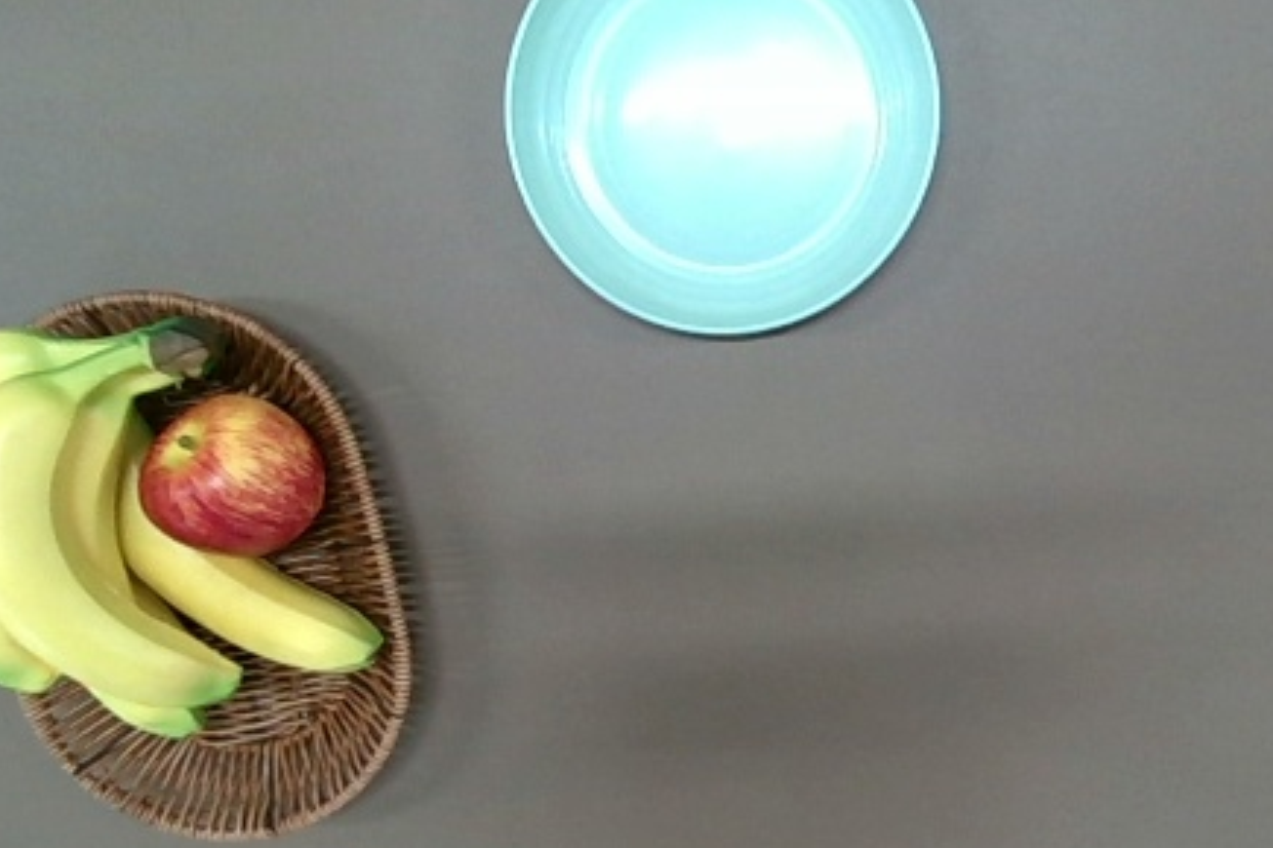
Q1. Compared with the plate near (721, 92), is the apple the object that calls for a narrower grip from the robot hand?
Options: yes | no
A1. yes

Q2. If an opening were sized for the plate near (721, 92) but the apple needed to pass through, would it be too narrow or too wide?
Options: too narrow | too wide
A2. too wide

